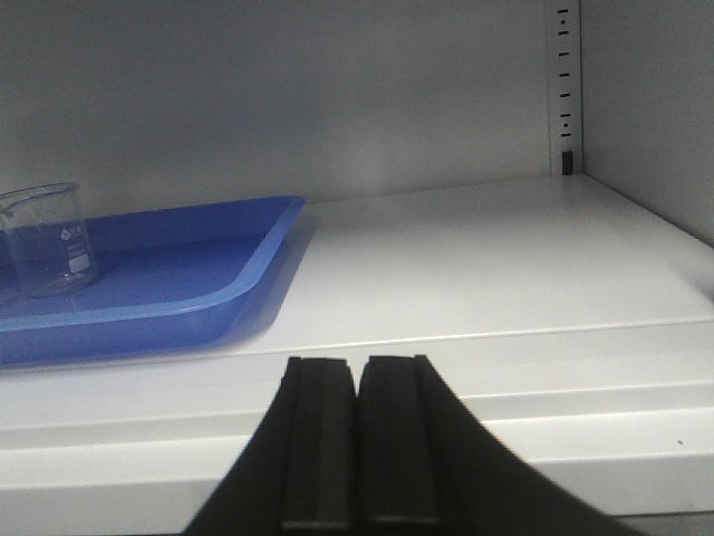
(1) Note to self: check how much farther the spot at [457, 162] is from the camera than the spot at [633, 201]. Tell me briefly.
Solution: Around 14.2 cm, I think.
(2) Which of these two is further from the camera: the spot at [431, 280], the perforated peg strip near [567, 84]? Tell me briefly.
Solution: Farther: the perforated peg strip near [567, 84]
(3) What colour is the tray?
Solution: Blue.
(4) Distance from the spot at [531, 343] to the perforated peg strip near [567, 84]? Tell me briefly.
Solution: The distance is about 39.5 cm.
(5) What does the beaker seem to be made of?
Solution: It seems to be made of clear glass.
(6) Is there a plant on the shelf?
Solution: No, there isn't.
